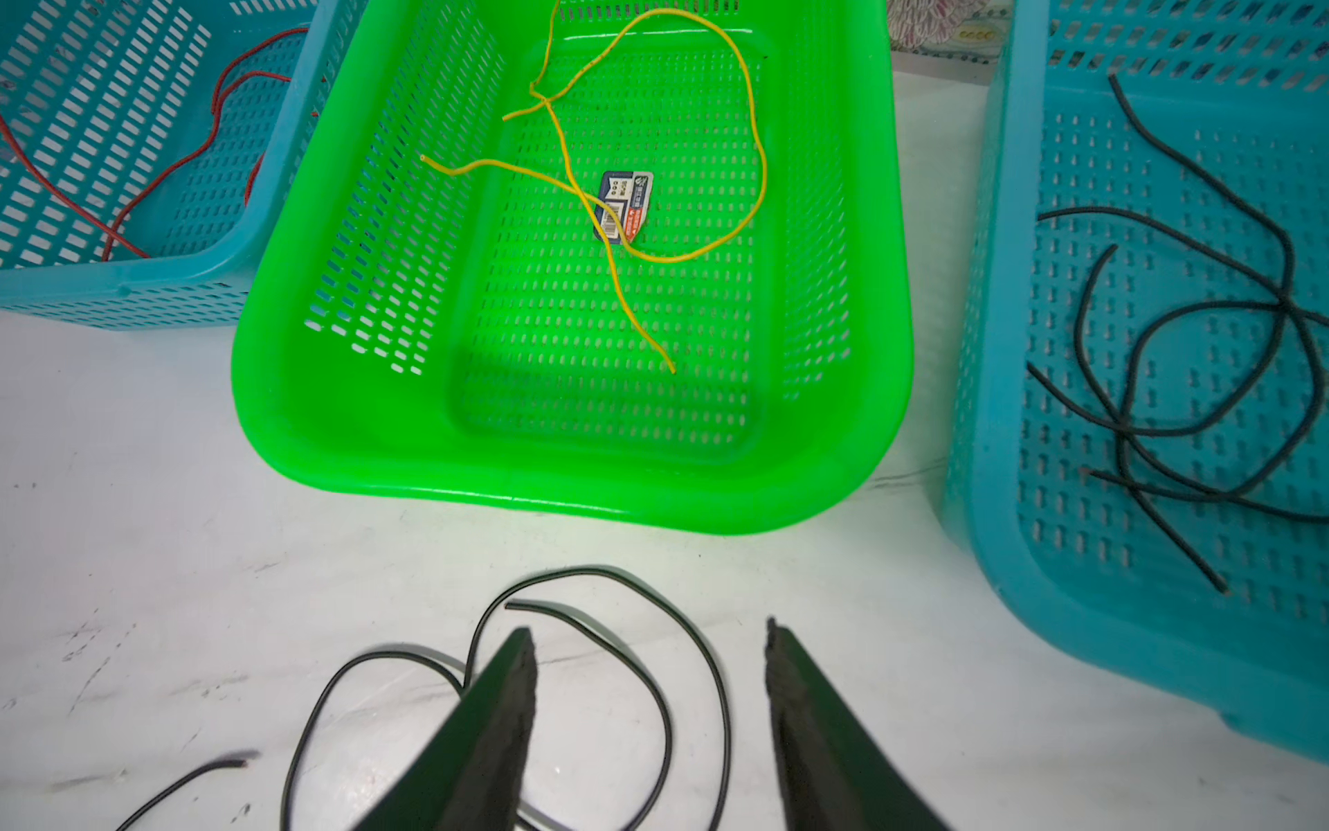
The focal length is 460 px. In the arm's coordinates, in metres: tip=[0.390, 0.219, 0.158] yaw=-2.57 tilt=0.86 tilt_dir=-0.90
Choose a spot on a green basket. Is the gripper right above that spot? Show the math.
Green basket: at (575, 496)
Going straight down, the gripper lands at: (685, 630)
Gap right in the image ≈ -0.031 m
Gap up in the image ≈ 0.042 m
Image right, in the arm's axes = (cos(yaw), sin(yaw)) = (cos(-2.57), sin(-2.57)) = (-0.841, -0.541)
Image up, in the arm's axes = (-sin(yaw), cos(yaw)) = (0.541, -0.841)
Move = gap right · image right + gap up · image up = -0.031 · (-0.841, -0.541) + 0.042 · (0.541, -0.841) = (0.049, -0.019) m
New position = tip + move = (0.390, 0.219) + (0.049, -0.019) = (0.439, 0.200) m
Distance to move = √(0.049² + (-0.019)²) = 0.053 m
Lined up (within 0.02 m)? 0.053 ≥ 0.02, so no
